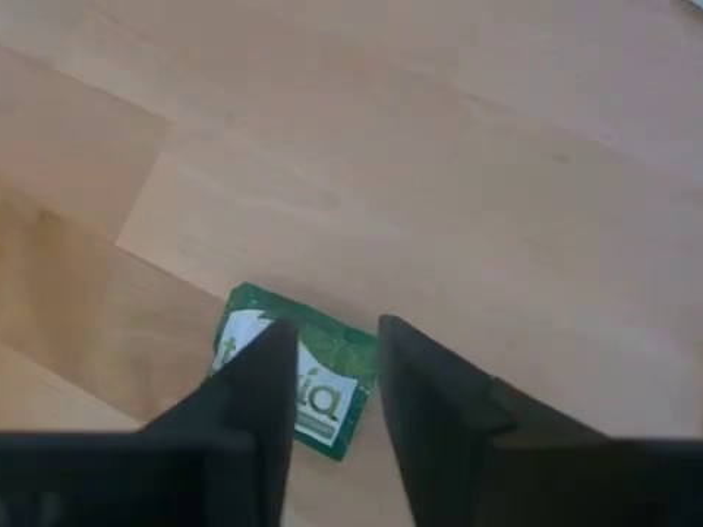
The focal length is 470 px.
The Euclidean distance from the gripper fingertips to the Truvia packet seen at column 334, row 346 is 3.3 cm.
